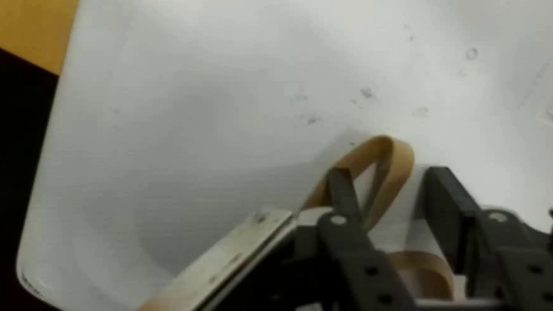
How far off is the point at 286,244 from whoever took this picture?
~12.2cm

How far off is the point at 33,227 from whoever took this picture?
~20.4cm

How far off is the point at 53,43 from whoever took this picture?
~35.4cm

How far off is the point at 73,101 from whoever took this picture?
~18.0cm

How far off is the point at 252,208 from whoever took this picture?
~18.4cm

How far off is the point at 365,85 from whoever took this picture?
~15.9cm

